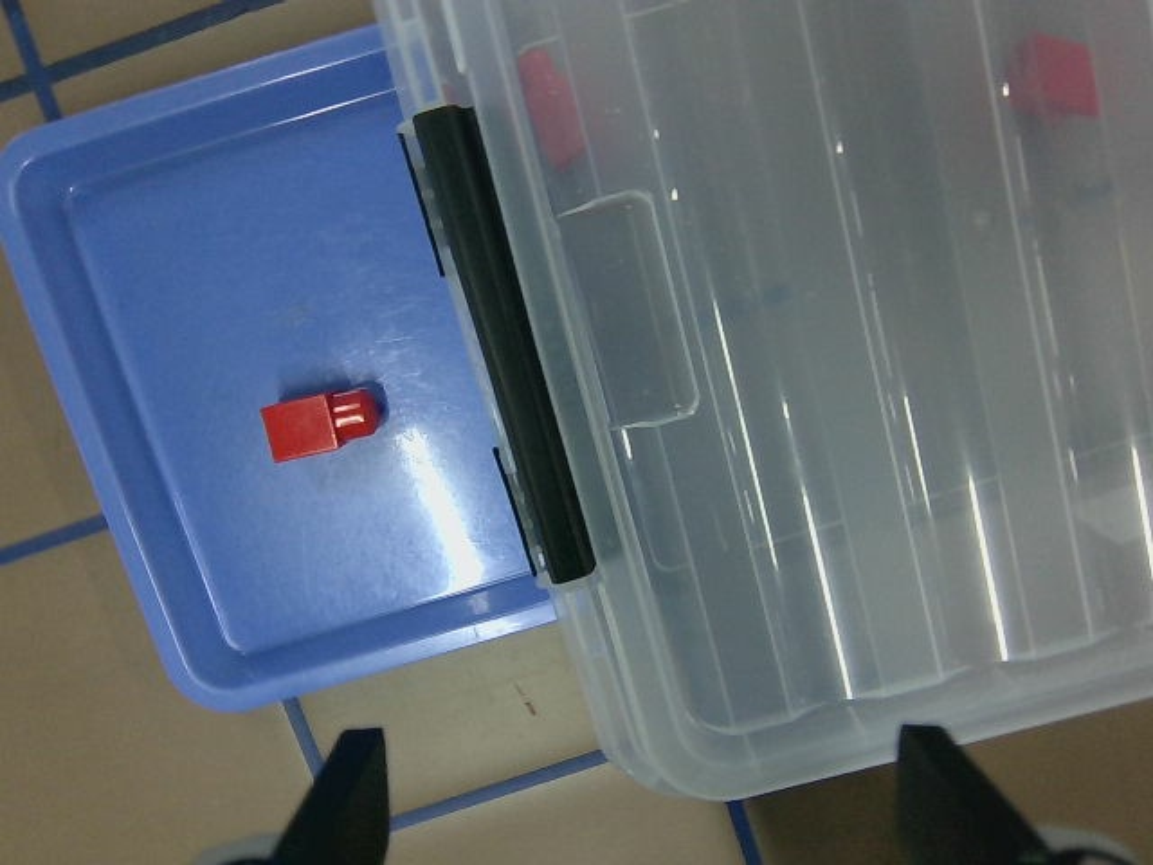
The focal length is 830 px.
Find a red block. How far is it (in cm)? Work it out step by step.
Location: (310, 424)
Edge pixels: (267, 434), (377, 411)
Size in the image = √((377 - 267)² + (434 - 411)²) = 112 px
True size ≈ 6.0 cm
Distance from the camera = focal length × true size / size in the image = 830 × 6.0 / 112 = 44.5 cm
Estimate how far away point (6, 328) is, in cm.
47.2
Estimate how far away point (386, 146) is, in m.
0.46
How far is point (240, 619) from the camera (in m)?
0.50
